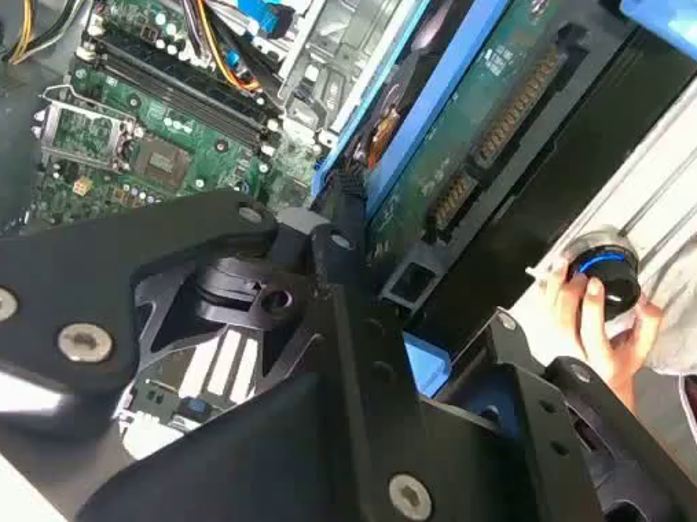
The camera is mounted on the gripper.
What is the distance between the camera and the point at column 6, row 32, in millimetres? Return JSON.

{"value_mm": 419}

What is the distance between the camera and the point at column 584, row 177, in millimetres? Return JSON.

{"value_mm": 113}

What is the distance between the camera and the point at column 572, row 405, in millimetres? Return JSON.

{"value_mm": 109}

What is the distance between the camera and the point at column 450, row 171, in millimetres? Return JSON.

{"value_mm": 117}

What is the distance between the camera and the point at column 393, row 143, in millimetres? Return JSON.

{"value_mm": 152}

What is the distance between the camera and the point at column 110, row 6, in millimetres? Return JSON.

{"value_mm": 398}

